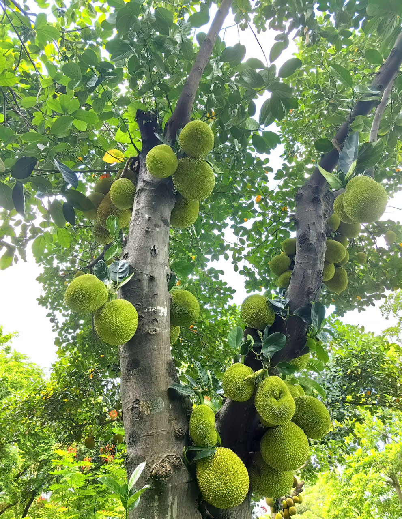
is the green jackfruit near (222, 479) further away than 3 feet from cam
(a) No
(b) Yes
(b)
Next: the surface at (153, 159) or the cluster of jackfruit near (104, 309), which is closer to the camera?
(a) the surface at (153, 159)
(b) the cluster of jackfruit near (104, 309)
(b)
Range to the surface at (249, 81)?
(a) 4.6 feet
(b) 9.9 feet
(c) 45.5 feet
(d) 21.2 feet
(b)
What distance separates the surface at (149, 258) from the camera?
(a) 8.4 feet
(b) 14.5 feet
(c) 42.4 feet
(d) 24.8 feet
(a)
In three-dimensional space, how far apart are the surface at (381, 1) and the surface at (149, 258)?
(a) 4.3 feet
(b) 7.8 feet
(b)
